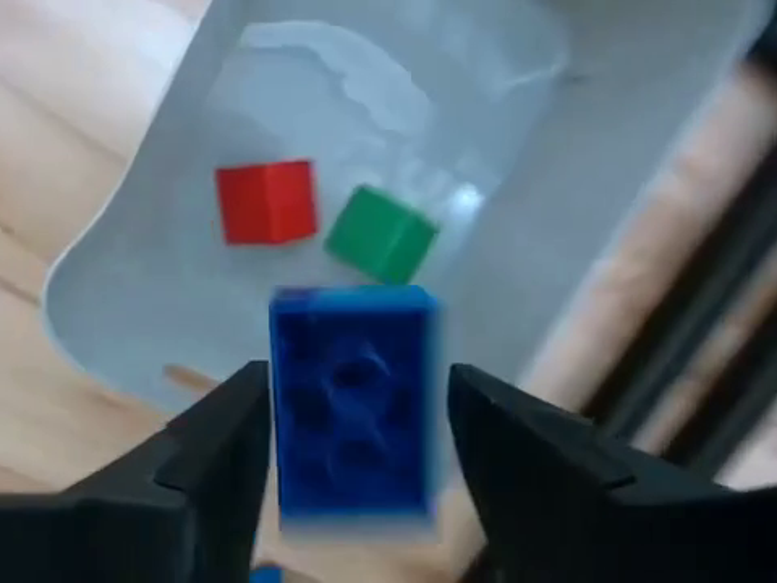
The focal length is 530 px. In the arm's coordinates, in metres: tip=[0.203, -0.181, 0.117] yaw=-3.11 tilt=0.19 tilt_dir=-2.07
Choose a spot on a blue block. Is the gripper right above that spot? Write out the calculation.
Blue block: at (352, 332)
Spot straight below the gripper: (363, 378)
Gap right in the picture ≈ -0.003 m
Gap up in the picture ≈ 0.010 m
Picture right, in the arm's axes = (cos(yaw), sin(yaw)) = (cos(-3.11), sin(-3.11)) = (-1.000, -0.032)
Picture up, in the arm's axes = (-sin(yaw), cos(yaw)) = (0.032, -1.000)
Move = gap right × picture right + gap up × picture up = -0.003 × (-1.000, -0.032) + 0.010 × (0.032, -1.000) = (0.003, -0.010) m
Target = tip + move = (0.203, -0.181) + (0.003, -0.010) = (0.206, -0.191) m
Length of the move = √(0.003² + (-0.010)²) = 0.010 m
Lined up (within 0.02 m)? 0.010 < 0.02, so yes
